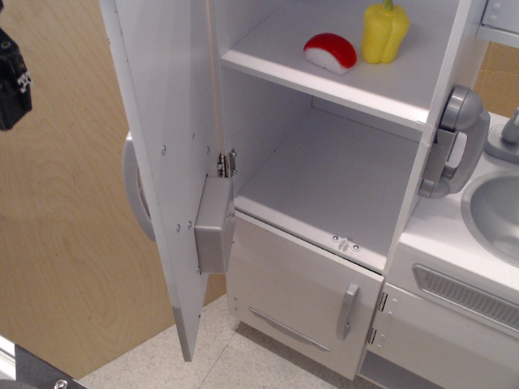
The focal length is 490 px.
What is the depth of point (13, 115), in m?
0.336
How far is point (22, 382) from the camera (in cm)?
25.9
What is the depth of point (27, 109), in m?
0.347
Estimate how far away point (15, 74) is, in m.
0.303
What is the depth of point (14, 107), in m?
0.334
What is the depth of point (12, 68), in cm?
29.9
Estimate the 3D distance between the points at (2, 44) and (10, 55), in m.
0.009
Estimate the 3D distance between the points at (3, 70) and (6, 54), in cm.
1.7
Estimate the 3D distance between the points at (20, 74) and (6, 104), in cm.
2.5
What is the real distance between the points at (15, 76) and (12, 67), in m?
0.006
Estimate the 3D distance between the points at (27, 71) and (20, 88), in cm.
1.1
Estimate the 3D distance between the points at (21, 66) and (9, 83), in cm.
1.3
